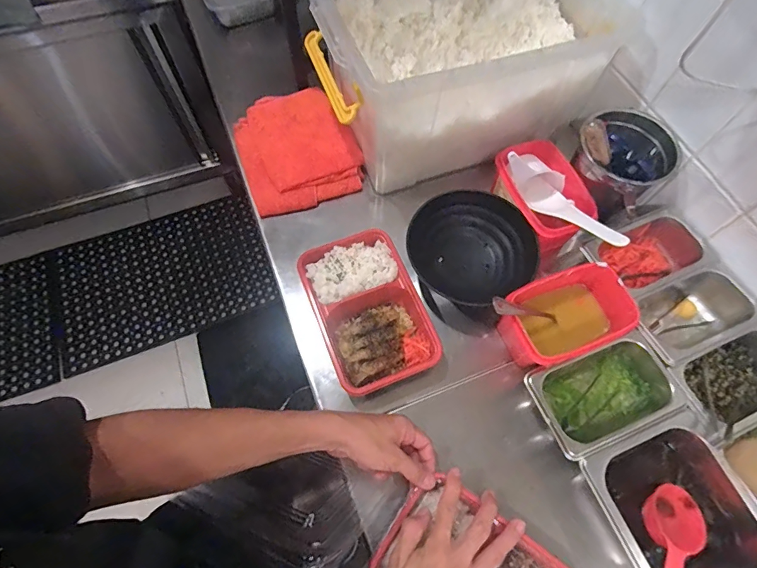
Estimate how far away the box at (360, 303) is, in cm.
58.8
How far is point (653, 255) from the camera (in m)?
0.574
